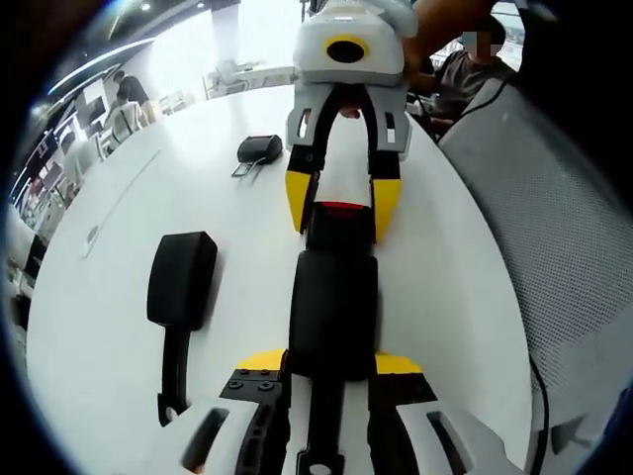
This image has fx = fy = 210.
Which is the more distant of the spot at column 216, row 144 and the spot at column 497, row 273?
The spot at column 216, row 144.
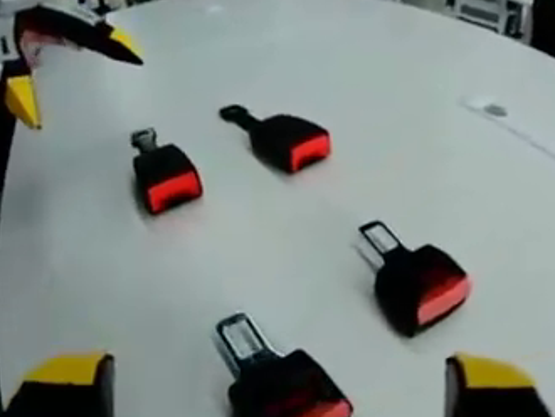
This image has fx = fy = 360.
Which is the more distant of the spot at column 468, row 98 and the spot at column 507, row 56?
The spot at column 507, row 56.
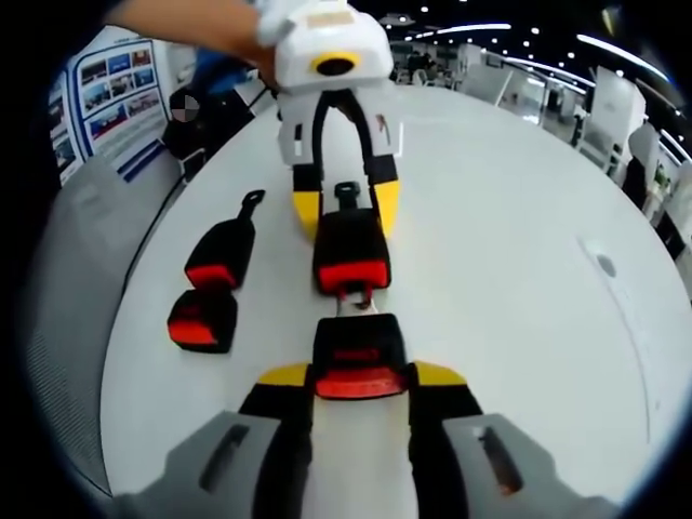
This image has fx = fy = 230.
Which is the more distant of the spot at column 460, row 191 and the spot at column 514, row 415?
The spot at column 460, row 191.
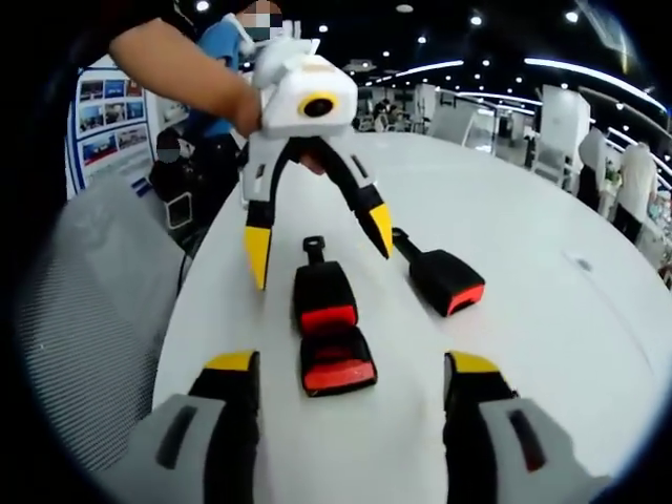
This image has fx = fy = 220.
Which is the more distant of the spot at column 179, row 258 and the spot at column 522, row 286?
The spot at column 179, row 258.
